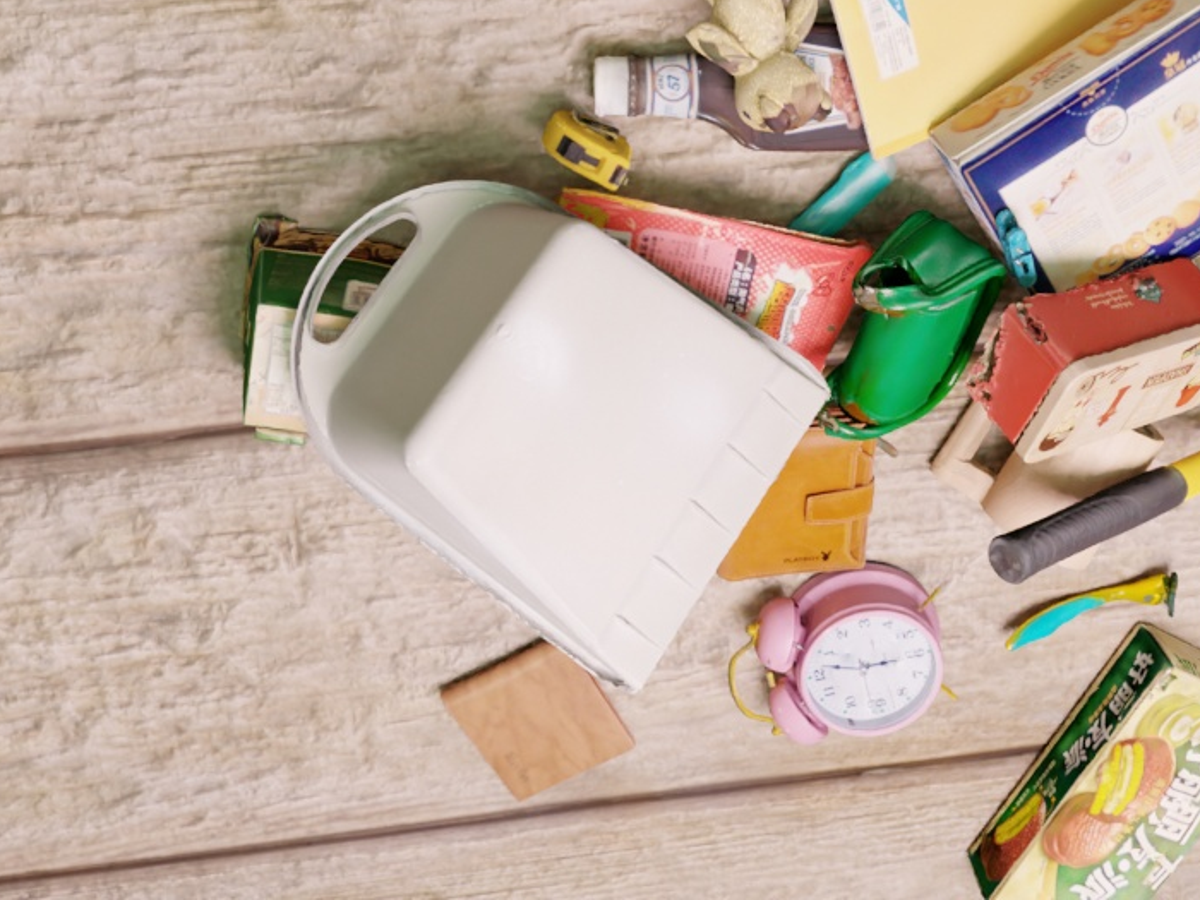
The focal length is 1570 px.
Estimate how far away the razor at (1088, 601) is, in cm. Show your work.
Edge pixels: (1015, 626), (1176, 590)
Real size across the line of sight ≈ 11.9 cm
Size in the image = sqrt((1176 - 1015)^2 + (626 - 590)^2) = 165 px
Depth = focal length * real size / size in the image = 1570 * 11.9 / 165 = 113.2 cm
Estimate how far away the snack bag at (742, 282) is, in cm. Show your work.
Edge pixels: (563, 188), (830, 354)
Real size across the line of sight ≈ 19.9 cm
Size in the image = sqrt((830 - 563)^2 + (354 - 188)^2) = 314 px
Depth = focal length * real size / size in the image = 1570 * 19.9 / 314 = 99.5 cm
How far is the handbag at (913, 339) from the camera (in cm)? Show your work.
Edge pixels: (951, 223), (850, 440)
Real size across the line of sight ≈ 14.9 cm
Size in the image = sqrt((951 - 850)^2 + (440 - 223)^2) = 239 px
Depth = focal length * real size / size in the image = 1570 * 14.9 / 239 = 97.9 cm
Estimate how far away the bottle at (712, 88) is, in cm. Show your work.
Edge pixels: (592, 112), (851, 77)
Real size across the line of sight ≈ 16.1 cm
Size in the image = sqrt((851 - 592)^2 + (112 - 77)^2) = 261 px
Depth = focal length * real size / size in the image = 1570 * 16.1 / 261 = 96.8 cm
